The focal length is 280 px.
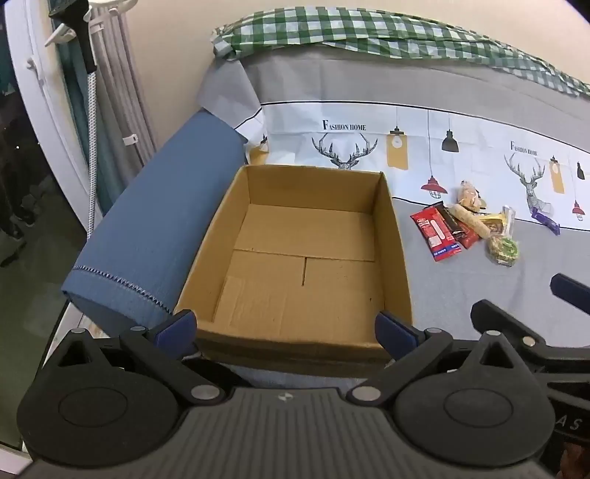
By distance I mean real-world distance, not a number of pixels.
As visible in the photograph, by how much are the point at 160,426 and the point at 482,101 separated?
0.954 m

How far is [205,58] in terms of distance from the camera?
768 mm

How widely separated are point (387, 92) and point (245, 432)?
814mm

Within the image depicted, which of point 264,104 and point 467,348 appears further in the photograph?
point 264,104

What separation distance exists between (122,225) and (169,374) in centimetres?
37.8

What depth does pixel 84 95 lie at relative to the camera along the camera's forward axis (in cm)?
57.8

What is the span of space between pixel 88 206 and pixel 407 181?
121.4cm

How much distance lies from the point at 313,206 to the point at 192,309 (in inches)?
13.34

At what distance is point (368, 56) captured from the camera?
59.4cm

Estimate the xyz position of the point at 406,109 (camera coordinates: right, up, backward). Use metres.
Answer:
(0.339, 0.389, -0.659)

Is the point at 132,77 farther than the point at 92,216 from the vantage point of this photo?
Yes

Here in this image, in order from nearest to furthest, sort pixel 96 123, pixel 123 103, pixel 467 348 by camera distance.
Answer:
pixel 467 348, pixel 96 123, pixel 123 103

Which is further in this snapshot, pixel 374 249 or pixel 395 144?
pixel 395 144

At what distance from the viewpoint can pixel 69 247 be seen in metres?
0.937

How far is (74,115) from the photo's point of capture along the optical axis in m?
0.635

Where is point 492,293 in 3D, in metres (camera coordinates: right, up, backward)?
(0.411, -0.095, -0.433)

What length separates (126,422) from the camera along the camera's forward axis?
4.3cm

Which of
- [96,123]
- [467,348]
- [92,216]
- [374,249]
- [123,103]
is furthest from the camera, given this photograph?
[123,103]

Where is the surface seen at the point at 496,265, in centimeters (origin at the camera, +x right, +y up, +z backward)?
(46.2, -4.2, -47.8)

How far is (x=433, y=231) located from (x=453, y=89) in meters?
0.465

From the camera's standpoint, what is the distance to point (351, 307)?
1.363 feet

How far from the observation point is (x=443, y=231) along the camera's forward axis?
52.9 centimetres

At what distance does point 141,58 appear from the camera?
761 millimetres
